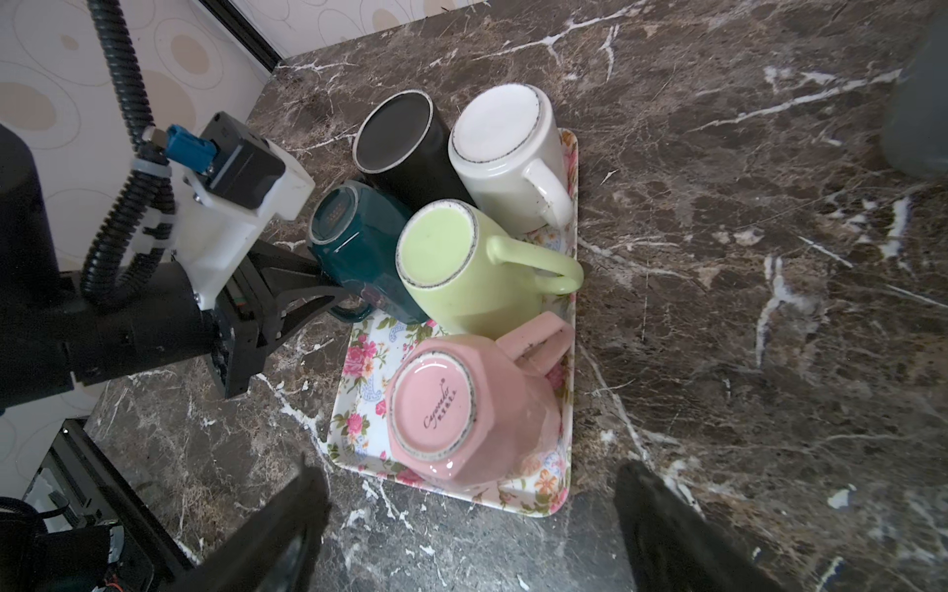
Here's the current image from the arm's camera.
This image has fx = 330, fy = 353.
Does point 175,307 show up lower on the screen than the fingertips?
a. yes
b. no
b. no
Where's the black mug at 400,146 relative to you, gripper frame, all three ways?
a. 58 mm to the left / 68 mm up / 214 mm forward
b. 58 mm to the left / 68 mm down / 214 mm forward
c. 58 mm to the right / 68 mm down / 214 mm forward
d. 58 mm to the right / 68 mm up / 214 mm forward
a. 58 mm to the left / 68 mm up / 214 mm forward
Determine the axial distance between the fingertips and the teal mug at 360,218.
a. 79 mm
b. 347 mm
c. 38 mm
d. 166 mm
d. 166 mm
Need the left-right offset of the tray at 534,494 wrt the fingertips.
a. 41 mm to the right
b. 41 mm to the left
a. 41 mm to the right
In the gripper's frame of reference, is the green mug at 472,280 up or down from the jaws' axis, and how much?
7 mm up
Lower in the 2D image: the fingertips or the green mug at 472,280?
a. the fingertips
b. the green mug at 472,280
a. the fingertips
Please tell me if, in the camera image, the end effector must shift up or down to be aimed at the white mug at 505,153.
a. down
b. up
b. up
